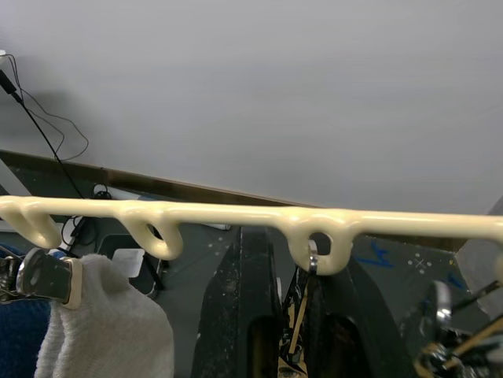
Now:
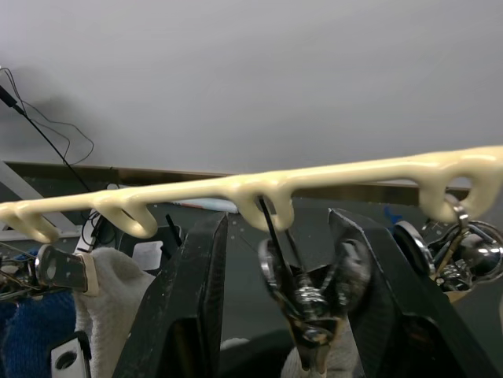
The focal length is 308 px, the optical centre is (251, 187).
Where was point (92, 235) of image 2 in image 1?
[71, 234]
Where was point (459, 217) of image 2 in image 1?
moved
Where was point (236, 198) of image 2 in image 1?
moved
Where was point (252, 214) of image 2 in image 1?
moved
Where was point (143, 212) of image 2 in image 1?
moved
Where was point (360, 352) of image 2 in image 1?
on the gripper
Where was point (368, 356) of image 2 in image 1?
on the gripper
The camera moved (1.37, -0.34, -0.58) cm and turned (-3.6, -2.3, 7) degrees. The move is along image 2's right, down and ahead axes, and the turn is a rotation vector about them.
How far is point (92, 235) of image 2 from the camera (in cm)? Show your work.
In image 1: (71, 234)
Lens distortion: small
Without the rotation = (71, 234) rotated by (3.6, 2.3, -7) degrees = (94, 234)
Shift in x = 94 − 92 = 2 px, too small to triangulate
Estimated depth ≈ 104.3 cm
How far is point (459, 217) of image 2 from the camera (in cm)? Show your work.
In image 1: it moved, so can't triangulate
Estimated depth ≈ 8.4 cm
